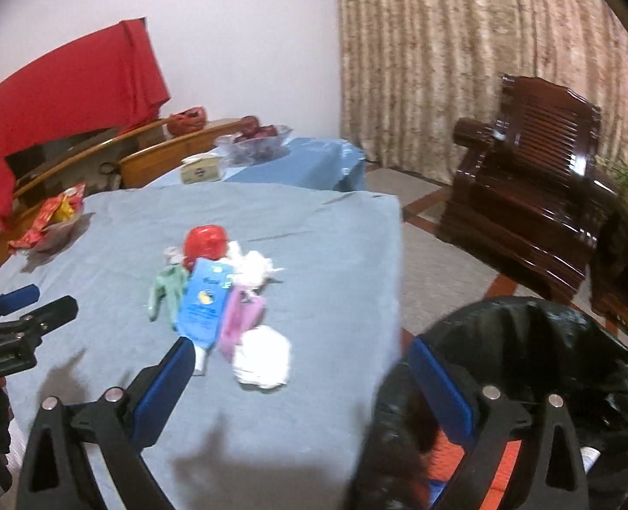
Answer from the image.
The spot at x=271, y=57 is how far from the camera?
A: 66.1 inches B: 112.9 inches
Answer: A
From this vantage point, how far off is the spot at x=192, y=70?
A: 78.5 inches B: 53.6 inches C: 115.1 inches D: 168.8 inches
Answer: B
How far into the scene is the spot at x=174, y=370, counting from the camera?
A: 3.2 inches B: 1.8 inches
Answer: A
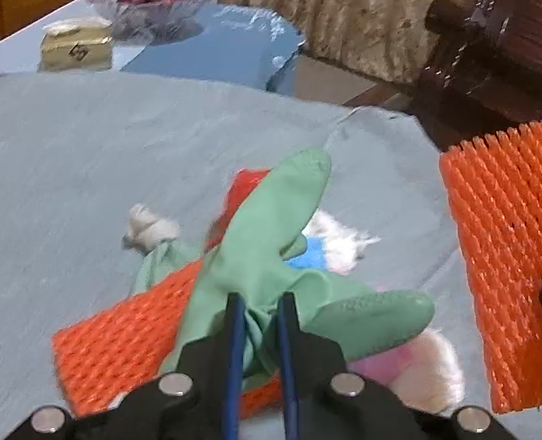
The spot at x=14, y=360 is how far from the camera?
A: 3.3 inches B: 14.2 inches C: 5.4 inches D: 8.7 inches
Answer: D
From this vantage point, how far off is the spot at x=378, y=45?
A: 165.1 inches B: 334.7 inches C: 40.2 inches D: 81.4 inches
Answer: D
How far into the scene is the spot at x=530, y=43, counting from the camera?
A: 81.6 inches B: 54.8 inches C: 121.6 inches D: 36.7 inches
Answer: B
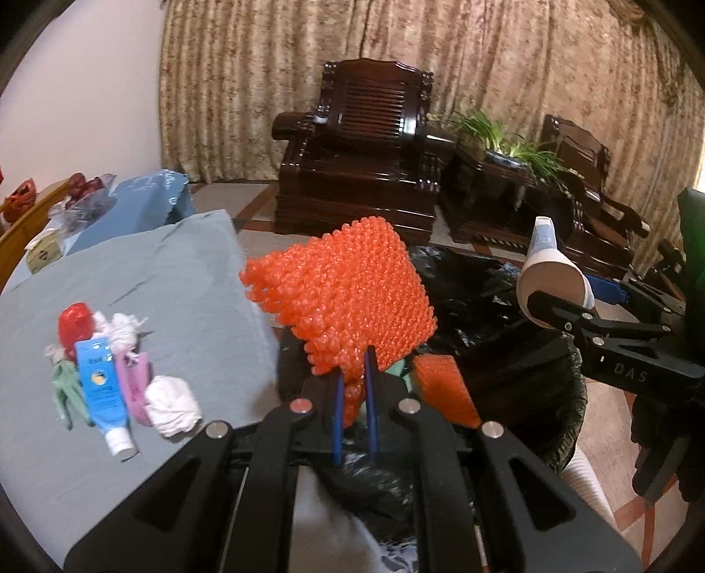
The spot at x=312, y=169 is how far from the camera?
A: 83.9 inches B: 152.8 inches C: 46.1 inches
Answer: C
From this vantage point, how far off is the spot at x=517, y=213?
A: 66.5 inches B: 6.9 inches C: 31.2 inches D: 14.6 inches
Answer: A
How far into the scene is the spot at x=435, y=182, counting from the camera?
A: 45.3 inches B: 25.2 inches
Answer: A
